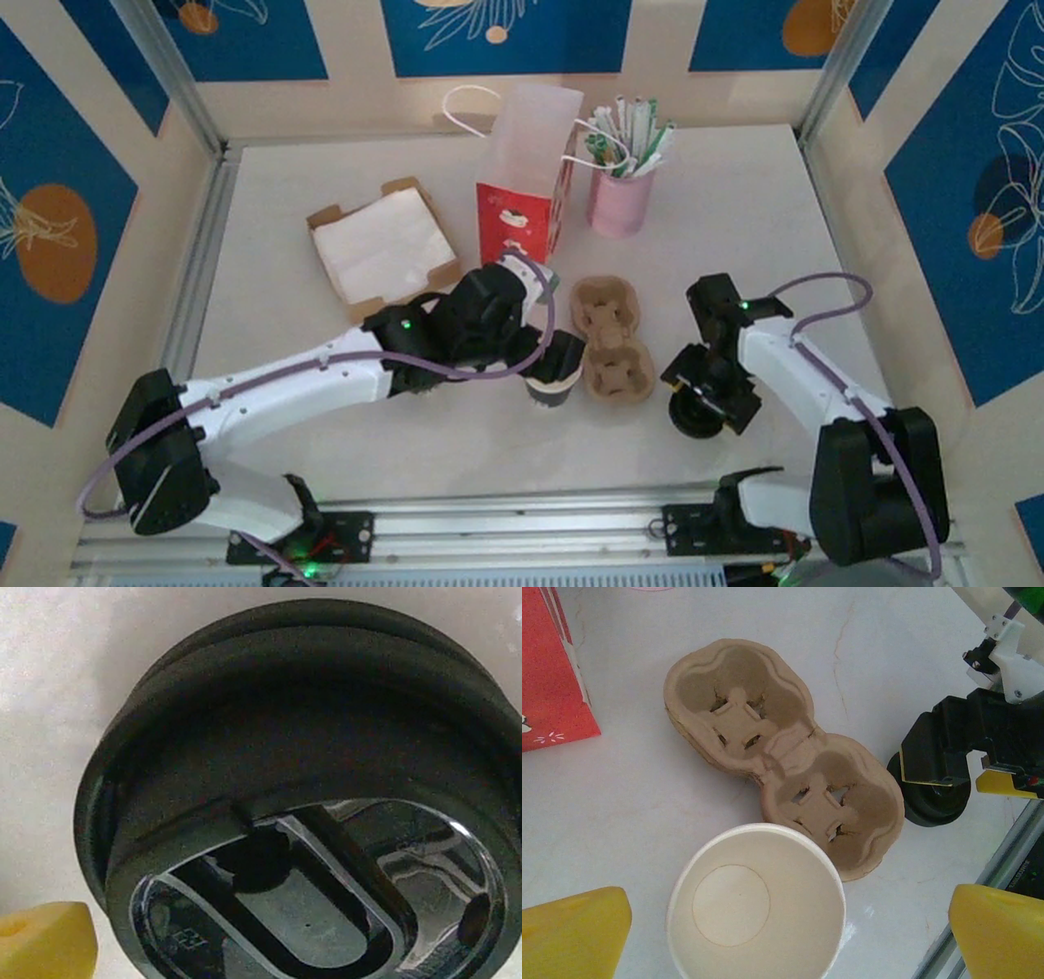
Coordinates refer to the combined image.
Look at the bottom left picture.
Fingers up or down in cam image for the black lid at (318,875): up
